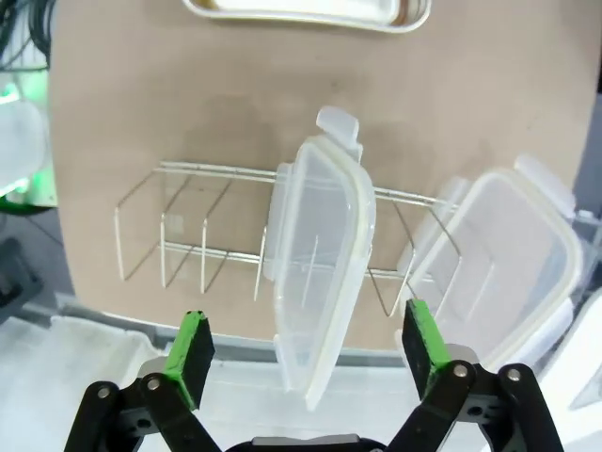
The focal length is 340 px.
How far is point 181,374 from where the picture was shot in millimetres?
98

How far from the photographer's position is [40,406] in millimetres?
1088

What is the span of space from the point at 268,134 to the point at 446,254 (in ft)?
0.66

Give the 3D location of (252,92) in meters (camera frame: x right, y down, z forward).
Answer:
(-0.042, -0.124, 0.283)

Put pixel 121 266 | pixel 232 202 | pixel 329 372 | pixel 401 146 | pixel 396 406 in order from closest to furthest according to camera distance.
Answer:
1. pixel 329 372
2. pixel 401 146
3. pixel 232 202
4. pixel 121 266
5. pixel 396 406

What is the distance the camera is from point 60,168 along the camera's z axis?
31.0cm

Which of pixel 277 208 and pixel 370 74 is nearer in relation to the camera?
pixel 370 74

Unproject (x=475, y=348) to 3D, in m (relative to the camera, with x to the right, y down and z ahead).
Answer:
(0.143, 0.094, 0.246)

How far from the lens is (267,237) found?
13.65 inches

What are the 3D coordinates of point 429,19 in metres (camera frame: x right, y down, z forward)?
(0.114, -0.191, 0.248)

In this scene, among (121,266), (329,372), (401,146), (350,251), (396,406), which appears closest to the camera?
(350,251)

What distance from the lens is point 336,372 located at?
1.59 meters

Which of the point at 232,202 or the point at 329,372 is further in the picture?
the point at 232,202

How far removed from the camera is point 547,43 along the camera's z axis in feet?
0.80

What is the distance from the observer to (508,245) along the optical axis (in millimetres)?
236

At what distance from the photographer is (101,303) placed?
394mm

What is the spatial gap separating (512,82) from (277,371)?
155.4 cm

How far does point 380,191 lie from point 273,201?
0.341 feet

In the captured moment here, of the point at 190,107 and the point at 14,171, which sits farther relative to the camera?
the point at 14,171

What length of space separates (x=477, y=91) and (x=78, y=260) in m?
0.48

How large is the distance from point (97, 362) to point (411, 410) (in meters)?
1.49

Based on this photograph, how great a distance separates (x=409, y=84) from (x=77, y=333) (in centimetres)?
182.1

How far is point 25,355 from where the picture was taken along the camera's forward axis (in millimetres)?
1280
